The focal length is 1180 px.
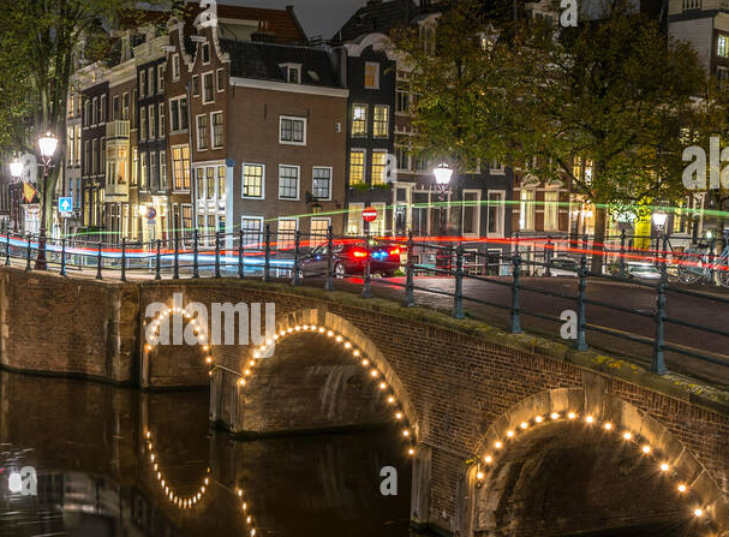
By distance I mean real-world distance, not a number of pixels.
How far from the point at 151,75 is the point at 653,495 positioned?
43.7m

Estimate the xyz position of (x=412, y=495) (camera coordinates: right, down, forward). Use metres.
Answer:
(0.77, 3.61, 18.72)

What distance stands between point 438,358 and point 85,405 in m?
13.9

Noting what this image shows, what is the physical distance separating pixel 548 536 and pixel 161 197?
4124 centimetres

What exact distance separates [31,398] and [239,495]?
1068cm

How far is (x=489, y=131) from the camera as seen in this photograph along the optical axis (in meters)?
40.2

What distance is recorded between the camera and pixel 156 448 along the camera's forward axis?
24755mm

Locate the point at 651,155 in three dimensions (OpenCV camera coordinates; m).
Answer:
(8.51, -3.31, 37.32)

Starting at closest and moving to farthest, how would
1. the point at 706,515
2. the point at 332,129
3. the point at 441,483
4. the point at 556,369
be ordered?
the point at 706,515 < the point at 556,369 < the point at 441,483 < the point at 332,129

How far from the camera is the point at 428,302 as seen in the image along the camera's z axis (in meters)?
20.7

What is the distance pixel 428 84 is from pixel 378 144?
11.8m

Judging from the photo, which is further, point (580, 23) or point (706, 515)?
point (580, 23)

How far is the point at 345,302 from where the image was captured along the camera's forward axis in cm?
2084

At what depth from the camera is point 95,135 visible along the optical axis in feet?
220

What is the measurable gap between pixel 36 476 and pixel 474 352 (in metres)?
9.86

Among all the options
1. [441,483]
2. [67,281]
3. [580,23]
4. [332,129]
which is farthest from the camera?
[332,129]

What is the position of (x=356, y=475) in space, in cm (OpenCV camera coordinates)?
(-16, 406, 2305)

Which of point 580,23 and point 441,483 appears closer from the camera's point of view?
point 441,483

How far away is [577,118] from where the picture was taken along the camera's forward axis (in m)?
37.8

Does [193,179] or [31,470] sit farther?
[193,179]

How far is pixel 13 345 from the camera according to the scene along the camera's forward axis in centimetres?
3283

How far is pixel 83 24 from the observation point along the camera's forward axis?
37.8 meters

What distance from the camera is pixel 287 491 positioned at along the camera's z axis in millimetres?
21519
